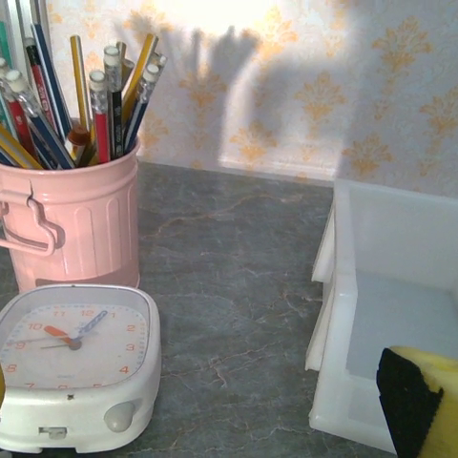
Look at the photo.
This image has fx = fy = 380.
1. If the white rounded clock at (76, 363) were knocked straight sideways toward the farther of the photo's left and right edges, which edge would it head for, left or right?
right
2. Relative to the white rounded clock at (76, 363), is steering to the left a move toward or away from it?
toward
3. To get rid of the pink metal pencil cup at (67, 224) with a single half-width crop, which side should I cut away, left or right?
left
